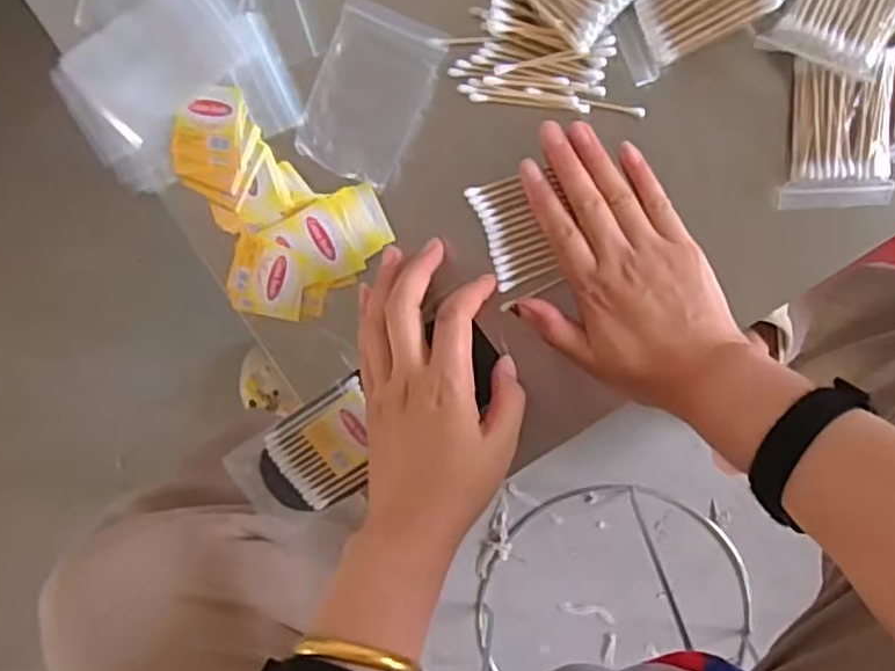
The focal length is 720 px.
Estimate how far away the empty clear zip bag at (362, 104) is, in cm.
43.0
